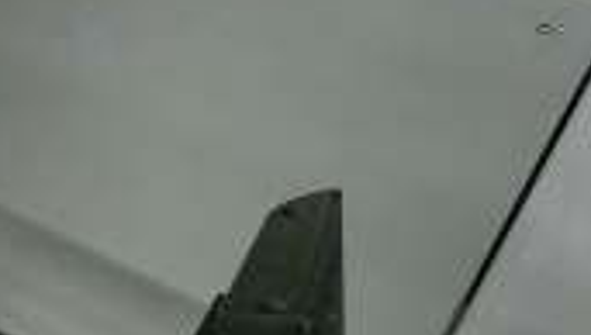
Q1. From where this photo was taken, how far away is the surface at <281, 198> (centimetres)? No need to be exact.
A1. 17cm

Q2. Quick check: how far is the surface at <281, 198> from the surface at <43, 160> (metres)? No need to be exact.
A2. 0.07m

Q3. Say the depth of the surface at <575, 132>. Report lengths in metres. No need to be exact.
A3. 0.15m

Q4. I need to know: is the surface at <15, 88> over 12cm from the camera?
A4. yep

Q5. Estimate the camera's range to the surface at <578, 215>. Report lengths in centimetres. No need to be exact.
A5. 14cm

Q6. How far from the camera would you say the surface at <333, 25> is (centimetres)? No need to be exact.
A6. 18cm

